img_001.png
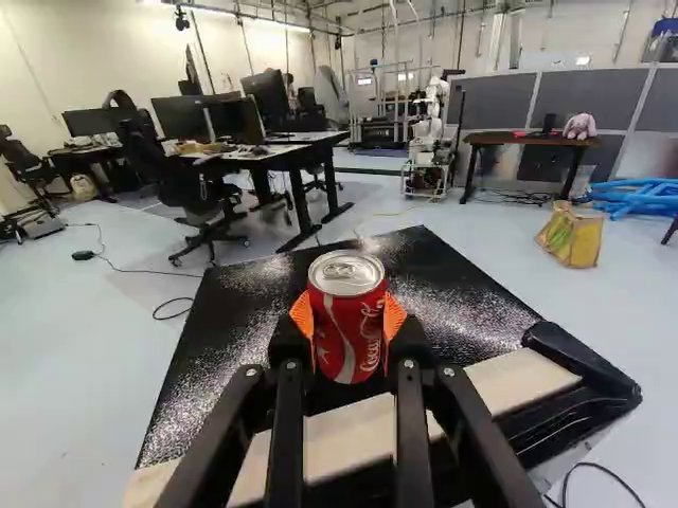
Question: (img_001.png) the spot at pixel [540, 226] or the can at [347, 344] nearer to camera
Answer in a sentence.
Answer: Measured from the camera, the closer of the spot at pixel [540, 226] and the can at [347, 344] is the can at [347, 344].

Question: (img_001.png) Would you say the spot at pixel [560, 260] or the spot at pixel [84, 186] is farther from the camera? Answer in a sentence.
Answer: Given the spot at pixel [560, 260] and the spot at pixel [84, 186], the farther one from the lens is the spot at pixel [84, 186].

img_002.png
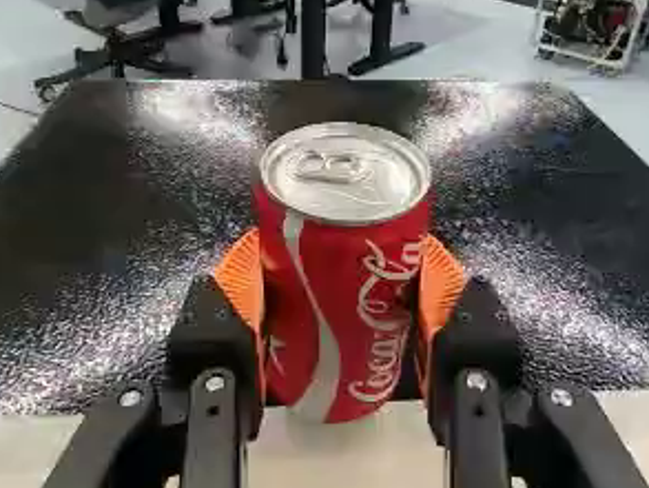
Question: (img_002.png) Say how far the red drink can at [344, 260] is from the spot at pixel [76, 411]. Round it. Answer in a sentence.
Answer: Going straight from the red drink can at [344, 260] to the spot at pixel [76, 411] covers 15 cm.

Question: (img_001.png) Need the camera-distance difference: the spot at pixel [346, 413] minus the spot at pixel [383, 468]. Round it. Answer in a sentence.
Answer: The distance from the camera to the spot at pixel [346, 413] minus the distance to the spot at pixel [383, 468] comes out to 4 cm.

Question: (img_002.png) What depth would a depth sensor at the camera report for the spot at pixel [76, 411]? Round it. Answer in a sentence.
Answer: The spot at pixel [76, 411] has a depth from the camera of 24 cm.

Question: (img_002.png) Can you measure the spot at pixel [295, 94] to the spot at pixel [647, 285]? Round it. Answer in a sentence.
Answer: distance from the spot at pixel [295, 94] to the spot at pixel [647, 285] is roughly 32 cm

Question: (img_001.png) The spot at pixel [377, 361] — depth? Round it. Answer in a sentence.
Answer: Judging by eye, the spot at pixel [377, 361] is 21 cm from the camera.

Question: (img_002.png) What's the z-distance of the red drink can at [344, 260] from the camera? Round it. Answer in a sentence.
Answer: The camera depth at the red drink can at [344, 260] is 17 cm.

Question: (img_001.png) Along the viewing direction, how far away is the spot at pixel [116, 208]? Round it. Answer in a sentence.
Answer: Along the camera's viewing axis, the spot at pixel [116, 208] is 358 cm out.

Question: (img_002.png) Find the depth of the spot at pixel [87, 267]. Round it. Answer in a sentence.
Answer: From the lens, the spot at pixel [87, 267] is about 30 cm away.

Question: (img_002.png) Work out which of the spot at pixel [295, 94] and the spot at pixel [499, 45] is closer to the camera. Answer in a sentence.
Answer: Between the spot at pixel [295, 94] and the spot at pixel [499, 45], the one closer to the camera is the spot at pixel [295, 94].

